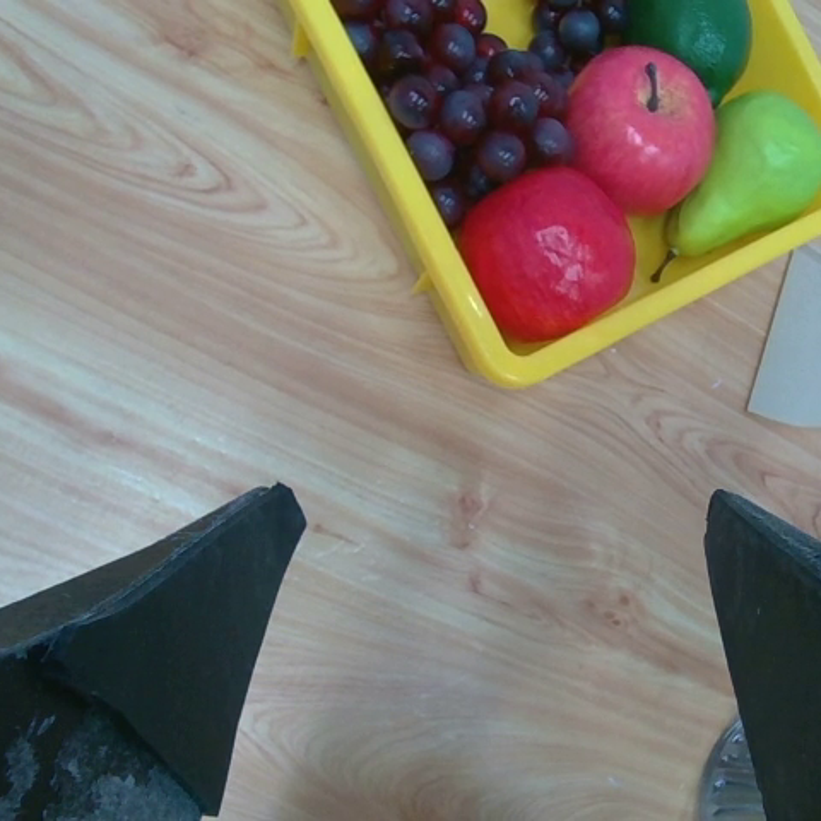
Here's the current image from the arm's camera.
(1) Figure out the distance from the fingertips to the yellow tray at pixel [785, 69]. Answer in centimeters. Just the number.
Solution: 35
